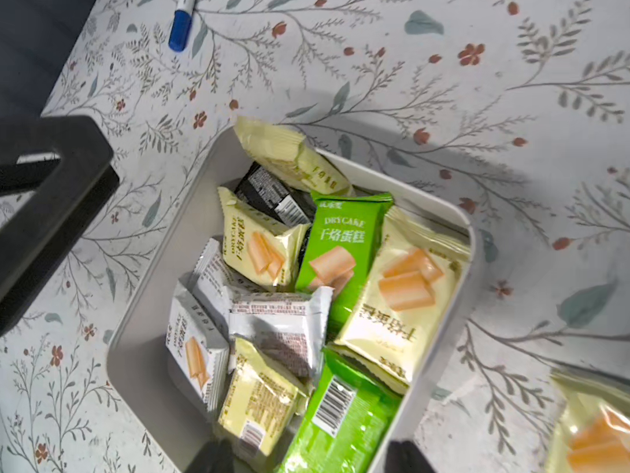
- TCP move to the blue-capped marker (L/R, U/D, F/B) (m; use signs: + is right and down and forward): (-0.14, -0.09, 0.39)
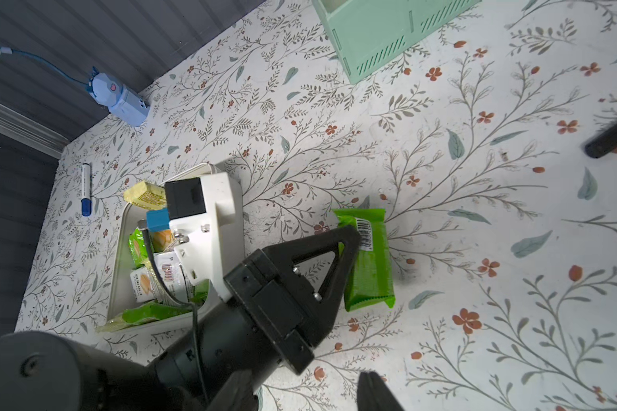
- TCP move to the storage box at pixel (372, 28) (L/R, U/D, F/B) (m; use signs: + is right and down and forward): (0.07, -0.15, 0.30)
